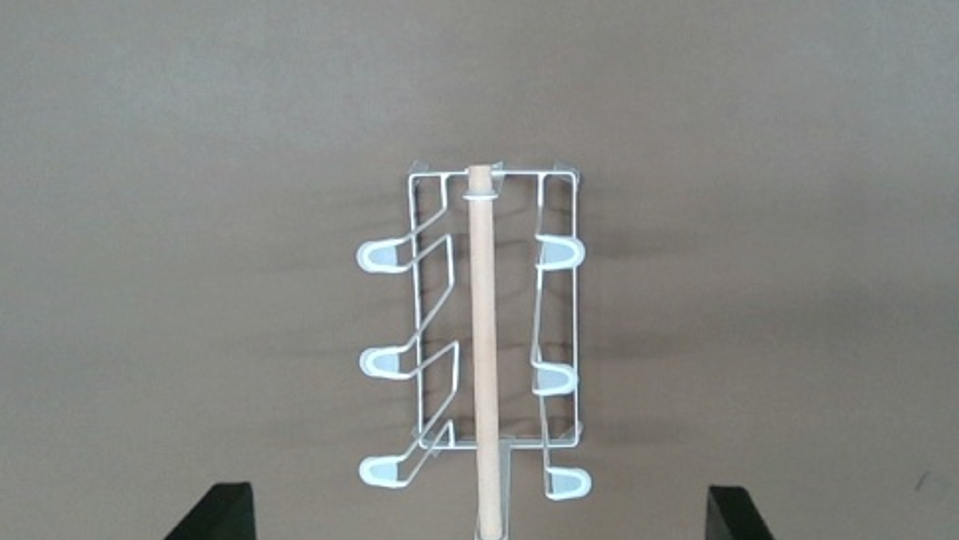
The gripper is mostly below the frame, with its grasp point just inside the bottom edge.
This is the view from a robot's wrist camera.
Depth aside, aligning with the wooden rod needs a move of 0.018 m left and 0.076 m up.
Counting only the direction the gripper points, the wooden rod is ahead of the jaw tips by 0.280 m.
